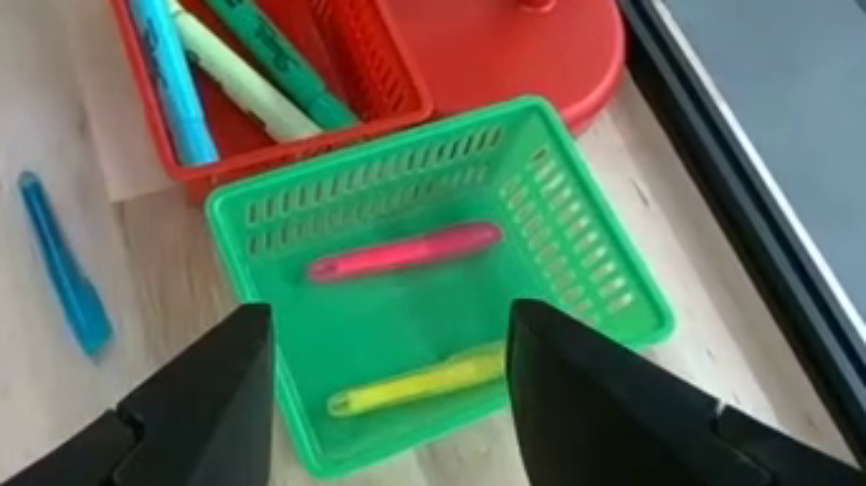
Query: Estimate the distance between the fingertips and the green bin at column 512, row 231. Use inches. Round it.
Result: Close to 11 in.
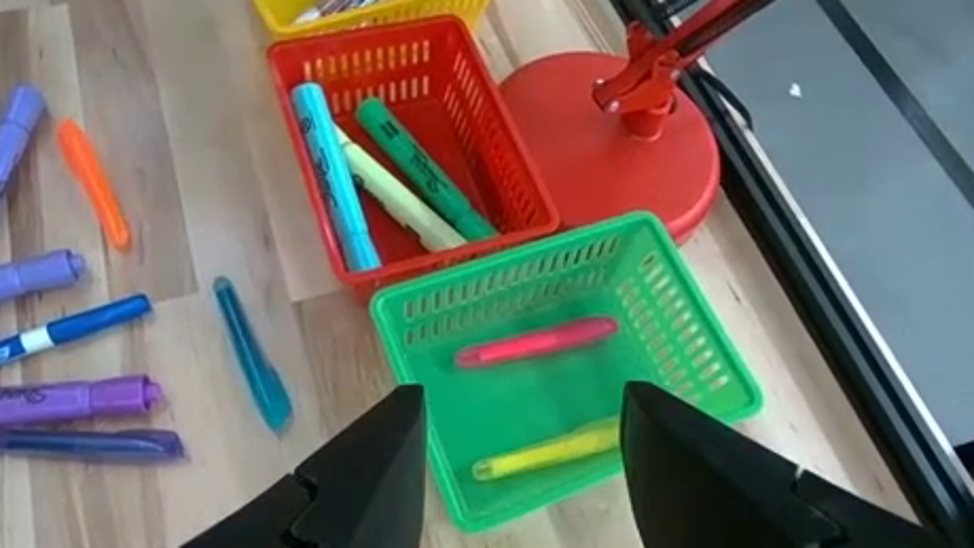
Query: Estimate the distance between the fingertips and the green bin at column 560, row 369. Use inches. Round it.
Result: Close to 10 in.
